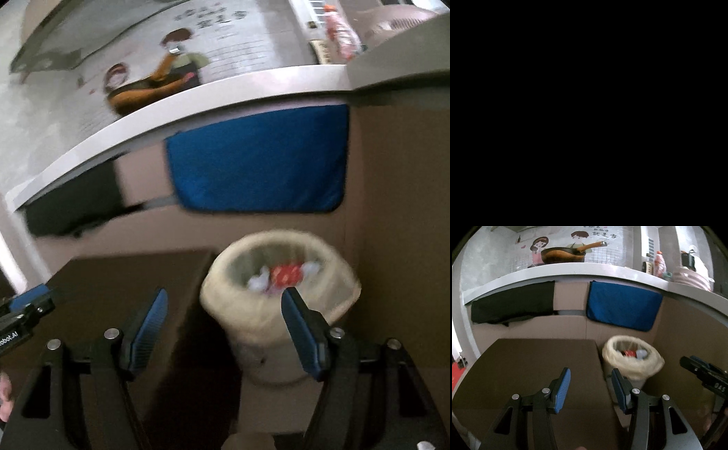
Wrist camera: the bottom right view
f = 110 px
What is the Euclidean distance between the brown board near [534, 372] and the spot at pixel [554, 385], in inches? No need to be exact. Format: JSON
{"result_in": 11}
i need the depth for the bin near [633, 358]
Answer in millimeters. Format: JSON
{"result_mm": 355}
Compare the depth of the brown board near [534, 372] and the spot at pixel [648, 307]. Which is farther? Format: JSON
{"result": "spot at pixel [648, 307]"}
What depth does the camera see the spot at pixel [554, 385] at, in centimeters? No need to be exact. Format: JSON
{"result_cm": 8}
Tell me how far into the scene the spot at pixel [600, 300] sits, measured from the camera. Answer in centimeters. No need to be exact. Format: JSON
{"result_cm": 43}
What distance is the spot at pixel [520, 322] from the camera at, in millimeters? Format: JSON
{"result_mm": 463}
